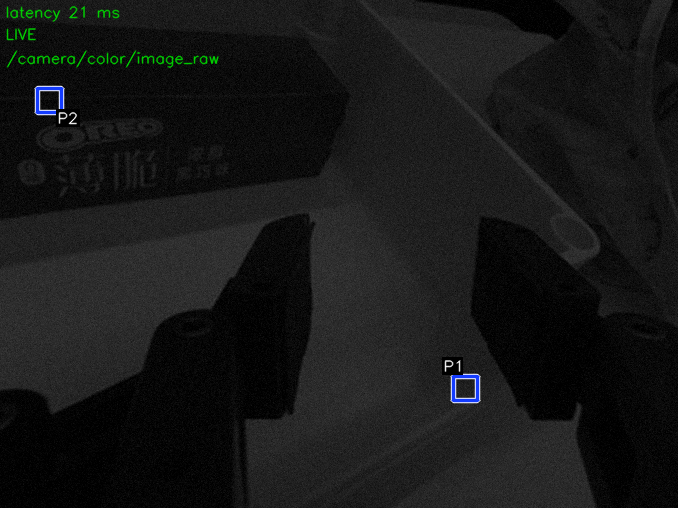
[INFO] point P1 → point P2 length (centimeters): 17.5
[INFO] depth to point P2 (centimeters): 15.6
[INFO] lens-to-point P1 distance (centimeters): 17.0
